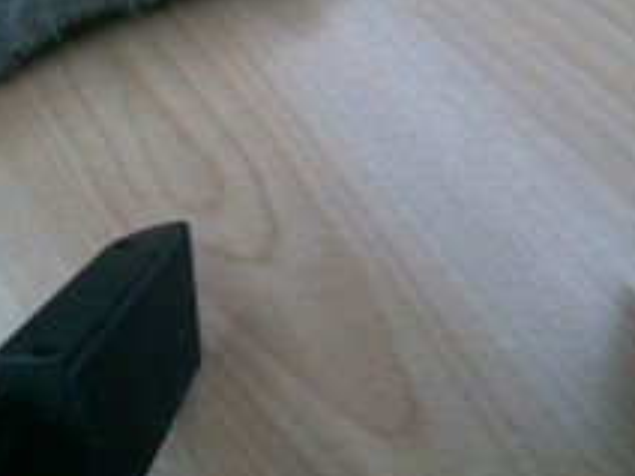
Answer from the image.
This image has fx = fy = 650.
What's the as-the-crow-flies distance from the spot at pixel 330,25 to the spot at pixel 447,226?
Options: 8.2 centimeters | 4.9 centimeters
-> 4.9 centimeters
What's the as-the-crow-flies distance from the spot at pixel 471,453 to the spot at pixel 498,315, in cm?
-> 2.2 centimeters.
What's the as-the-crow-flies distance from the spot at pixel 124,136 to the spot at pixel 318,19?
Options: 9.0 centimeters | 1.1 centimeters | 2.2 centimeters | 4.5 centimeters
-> 4.5 centimeters
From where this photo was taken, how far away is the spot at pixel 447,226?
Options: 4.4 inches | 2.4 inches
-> 4.4 inches
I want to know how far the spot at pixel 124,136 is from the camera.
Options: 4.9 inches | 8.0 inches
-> 4.9 inches
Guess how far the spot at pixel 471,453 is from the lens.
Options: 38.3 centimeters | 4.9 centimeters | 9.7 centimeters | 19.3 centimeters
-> 9.7 centimeters
